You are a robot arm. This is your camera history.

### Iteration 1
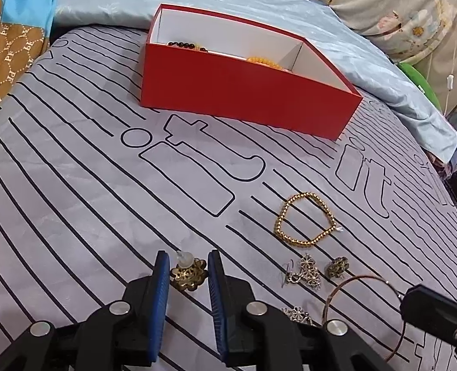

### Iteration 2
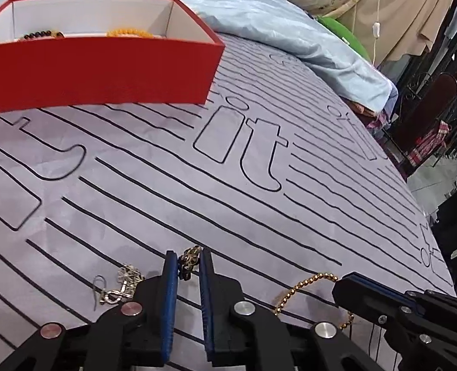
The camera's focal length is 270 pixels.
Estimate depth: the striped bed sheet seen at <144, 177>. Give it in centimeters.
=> 17.4
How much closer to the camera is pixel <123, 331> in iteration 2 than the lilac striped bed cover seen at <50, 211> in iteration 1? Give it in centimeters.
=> 7.6
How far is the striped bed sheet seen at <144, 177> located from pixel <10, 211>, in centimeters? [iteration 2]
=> 9.4
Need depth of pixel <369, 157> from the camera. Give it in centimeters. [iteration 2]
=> 31.9
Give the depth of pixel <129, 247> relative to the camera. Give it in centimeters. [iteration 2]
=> 14.1
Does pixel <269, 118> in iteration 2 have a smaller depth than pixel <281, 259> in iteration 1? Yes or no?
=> no
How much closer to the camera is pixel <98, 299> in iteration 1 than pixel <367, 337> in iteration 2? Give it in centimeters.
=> 4.0
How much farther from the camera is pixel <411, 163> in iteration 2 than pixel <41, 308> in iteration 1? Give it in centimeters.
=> 106.5
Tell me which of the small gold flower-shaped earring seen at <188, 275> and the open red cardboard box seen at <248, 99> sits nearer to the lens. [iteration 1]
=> small gold flower-shaped earring
